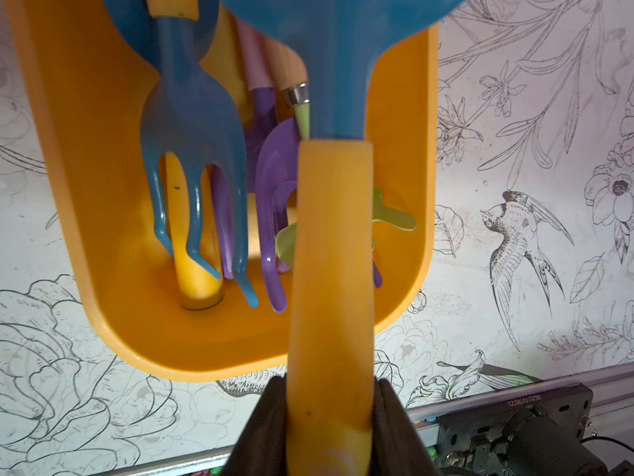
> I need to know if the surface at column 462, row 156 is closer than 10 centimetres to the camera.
no
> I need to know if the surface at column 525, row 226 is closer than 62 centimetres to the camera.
yes
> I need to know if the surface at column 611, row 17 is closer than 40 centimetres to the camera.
yes
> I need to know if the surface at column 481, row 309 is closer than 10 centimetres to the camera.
no
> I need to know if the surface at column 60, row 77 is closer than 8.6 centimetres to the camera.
no
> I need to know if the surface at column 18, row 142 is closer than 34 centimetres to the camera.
yes
